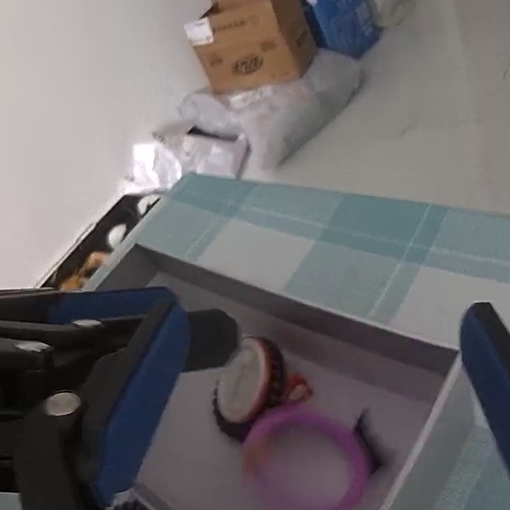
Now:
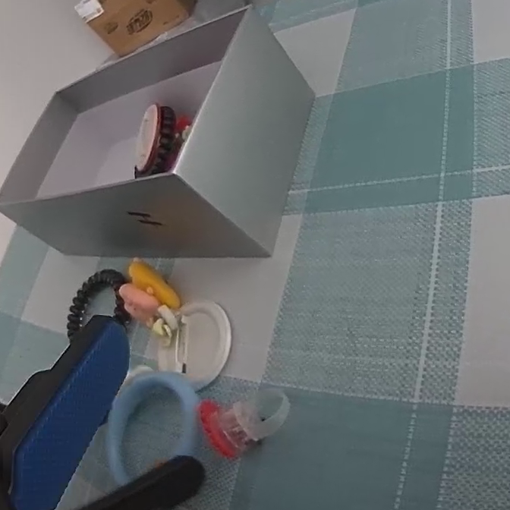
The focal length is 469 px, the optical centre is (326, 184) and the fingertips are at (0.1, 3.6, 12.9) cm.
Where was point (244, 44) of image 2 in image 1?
[443, 422]
